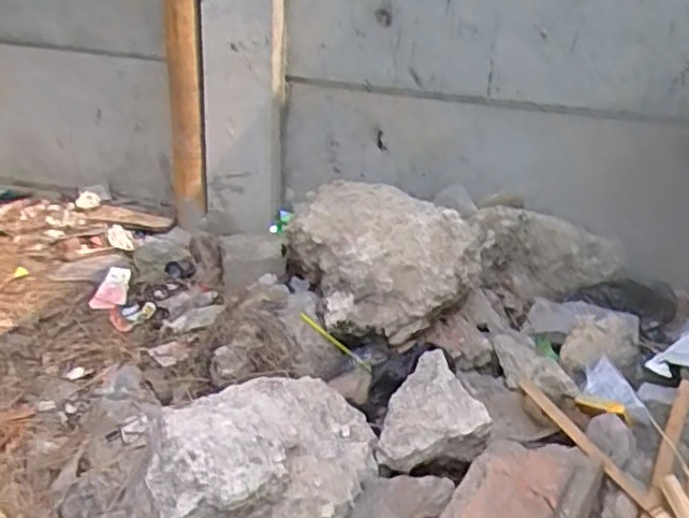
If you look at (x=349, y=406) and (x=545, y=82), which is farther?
(x=545, y=82)

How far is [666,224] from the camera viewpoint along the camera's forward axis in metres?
1.45

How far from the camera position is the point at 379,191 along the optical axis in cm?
139.0

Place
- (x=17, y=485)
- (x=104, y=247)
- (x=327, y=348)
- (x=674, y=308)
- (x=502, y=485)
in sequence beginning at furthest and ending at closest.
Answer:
(x=104, y=247)
(x=674, y=308)
(x=327, y=348)
(x=17, y=485)
(x=502, y=485)

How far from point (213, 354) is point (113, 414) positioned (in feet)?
0.62

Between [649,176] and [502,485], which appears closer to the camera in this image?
[502,485]

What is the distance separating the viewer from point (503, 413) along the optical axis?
1154 millimetres

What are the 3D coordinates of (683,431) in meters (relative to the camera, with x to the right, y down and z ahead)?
(0.539, 0.274, 1.110)

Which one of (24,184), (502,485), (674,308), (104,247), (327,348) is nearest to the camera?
(502,485)

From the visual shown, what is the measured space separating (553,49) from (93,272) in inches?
42.13

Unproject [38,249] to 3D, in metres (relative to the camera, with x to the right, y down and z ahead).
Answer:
(-0.685, -0.020, 1.557)

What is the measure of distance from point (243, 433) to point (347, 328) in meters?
0.37

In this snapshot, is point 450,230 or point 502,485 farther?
point 450,230

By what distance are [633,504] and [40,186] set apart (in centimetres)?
149.0

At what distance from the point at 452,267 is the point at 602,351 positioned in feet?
1.02

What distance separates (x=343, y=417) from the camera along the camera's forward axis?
105.2 cm

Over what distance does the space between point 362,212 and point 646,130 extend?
2.006ft

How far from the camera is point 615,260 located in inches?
58.63

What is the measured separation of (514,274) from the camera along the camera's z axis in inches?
59.83

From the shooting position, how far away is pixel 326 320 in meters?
1.23

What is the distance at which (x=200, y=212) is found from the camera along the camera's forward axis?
171.7 cm

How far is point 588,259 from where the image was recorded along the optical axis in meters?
1.49

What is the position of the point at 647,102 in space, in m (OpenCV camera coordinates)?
(0.608, -0.313, 1.396)
